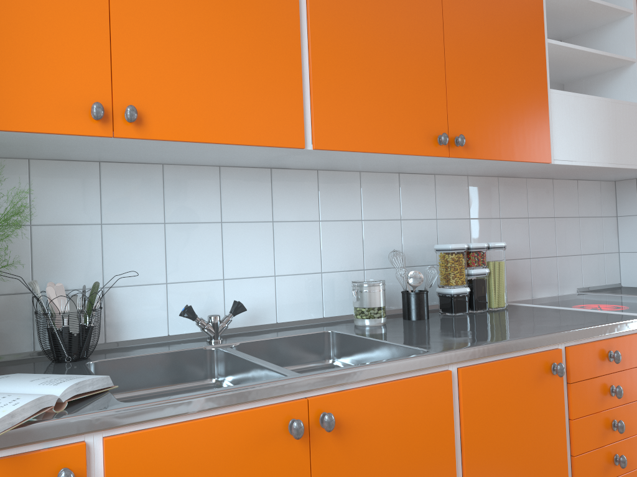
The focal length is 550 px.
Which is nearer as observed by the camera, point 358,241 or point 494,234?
point 358,241

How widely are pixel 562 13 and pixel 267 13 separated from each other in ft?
5.02

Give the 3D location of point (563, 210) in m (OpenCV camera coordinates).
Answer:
(1.26, -0.11, 2.66)

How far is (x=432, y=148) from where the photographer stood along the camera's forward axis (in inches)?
70.1

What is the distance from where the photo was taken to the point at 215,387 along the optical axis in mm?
1546

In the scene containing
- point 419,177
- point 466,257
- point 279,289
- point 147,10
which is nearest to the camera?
point 147,10

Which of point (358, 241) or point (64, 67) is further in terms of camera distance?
point (358, 241)

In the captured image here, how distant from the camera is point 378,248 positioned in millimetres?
2104

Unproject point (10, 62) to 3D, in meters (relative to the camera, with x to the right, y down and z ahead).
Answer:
(-0.63, -0.37, 1.19)

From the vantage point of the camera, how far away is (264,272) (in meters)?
1.86

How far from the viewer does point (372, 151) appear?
5.45 ft

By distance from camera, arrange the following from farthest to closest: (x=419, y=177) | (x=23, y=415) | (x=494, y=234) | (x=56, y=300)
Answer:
(x=494, y=234) > (x=419, y=177) > (x=56, y=300) > (x=23, y=415)

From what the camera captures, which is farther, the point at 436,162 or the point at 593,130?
the point at 593,130

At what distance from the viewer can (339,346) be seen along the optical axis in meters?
1.74

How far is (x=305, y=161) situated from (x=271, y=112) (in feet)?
1.01

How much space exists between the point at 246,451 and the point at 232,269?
79 centimetres

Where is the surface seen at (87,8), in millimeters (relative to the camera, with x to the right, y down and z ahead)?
(-497, -519, 1276)

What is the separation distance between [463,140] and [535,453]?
964 millimetres

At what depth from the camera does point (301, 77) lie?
61.0 inches

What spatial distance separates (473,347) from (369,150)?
25.2 inches

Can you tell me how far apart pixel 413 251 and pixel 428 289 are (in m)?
0.17

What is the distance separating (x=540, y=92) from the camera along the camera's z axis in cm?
206

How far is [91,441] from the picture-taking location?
0.96 metres
